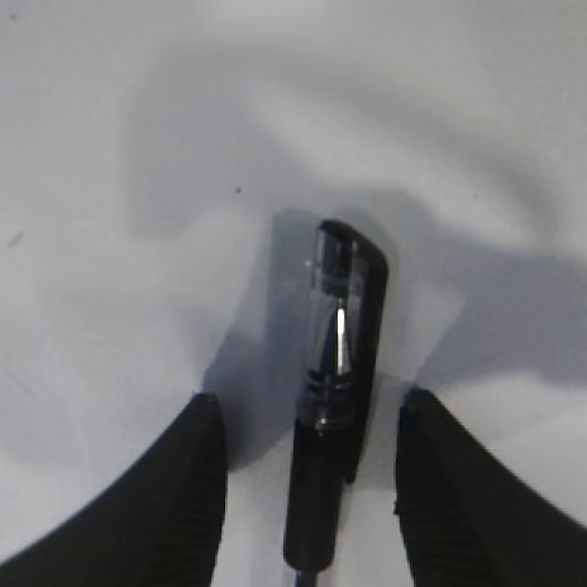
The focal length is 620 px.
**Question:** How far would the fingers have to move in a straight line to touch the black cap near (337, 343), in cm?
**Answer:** About 2.0 cm.

